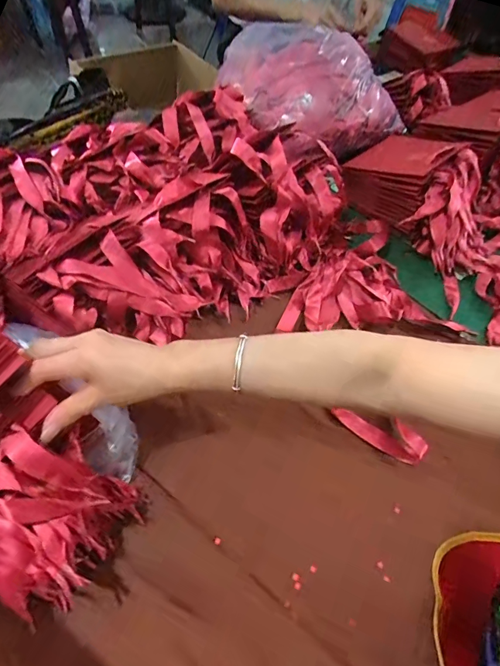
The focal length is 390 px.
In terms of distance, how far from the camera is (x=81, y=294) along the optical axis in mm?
416

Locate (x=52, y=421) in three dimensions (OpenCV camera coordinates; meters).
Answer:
(-0.159, 0.071, 0.317)

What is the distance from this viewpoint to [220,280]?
0.52 metres

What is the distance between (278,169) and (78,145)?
342mm

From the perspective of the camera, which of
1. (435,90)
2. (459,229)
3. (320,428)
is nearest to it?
(320,428)

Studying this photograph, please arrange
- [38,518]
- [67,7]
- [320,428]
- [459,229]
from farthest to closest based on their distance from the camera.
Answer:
[67,7] → [459,229] → [320,428] → [38,518]

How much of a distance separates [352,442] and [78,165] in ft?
1.67

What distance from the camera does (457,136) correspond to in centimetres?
66.2

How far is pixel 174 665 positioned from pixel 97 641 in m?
0.07

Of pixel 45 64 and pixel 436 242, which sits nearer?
pixel 436 242

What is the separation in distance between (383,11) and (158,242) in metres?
1.11

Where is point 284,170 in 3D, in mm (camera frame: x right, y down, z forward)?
(44, -207, 498)

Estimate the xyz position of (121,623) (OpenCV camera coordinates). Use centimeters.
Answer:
(-10.8, 24.4, 32.9)

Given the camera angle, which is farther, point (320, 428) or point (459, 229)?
point (459, 229)

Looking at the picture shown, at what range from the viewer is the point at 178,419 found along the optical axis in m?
0.44

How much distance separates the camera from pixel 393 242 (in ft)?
2.01

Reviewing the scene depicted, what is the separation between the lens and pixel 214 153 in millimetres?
580

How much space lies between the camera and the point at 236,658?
323mm

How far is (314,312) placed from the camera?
0.53 meters

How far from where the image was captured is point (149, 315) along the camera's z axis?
0.45m

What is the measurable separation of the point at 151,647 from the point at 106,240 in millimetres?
383

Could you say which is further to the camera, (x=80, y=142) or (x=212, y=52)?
(x=212, y=52)

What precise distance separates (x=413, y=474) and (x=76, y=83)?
1.10m
